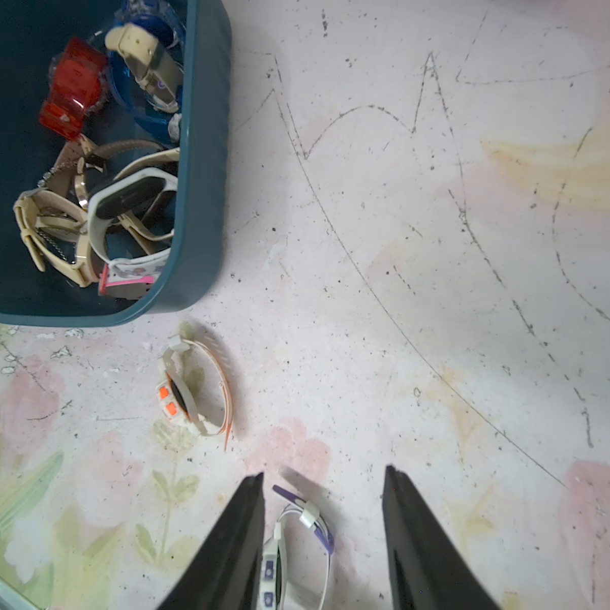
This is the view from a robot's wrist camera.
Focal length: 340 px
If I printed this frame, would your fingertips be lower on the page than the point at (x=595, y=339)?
Yes.
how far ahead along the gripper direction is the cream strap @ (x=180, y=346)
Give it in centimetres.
12.9 cm.
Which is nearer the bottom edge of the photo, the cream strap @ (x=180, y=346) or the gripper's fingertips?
The gripper's fingertips.
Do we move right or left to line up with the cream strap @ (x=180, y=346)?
Left.
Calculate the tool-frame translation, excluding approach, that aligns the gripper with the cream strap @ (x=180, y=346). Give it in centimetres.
Left: 9.5 cm, down: 4.1 cm.
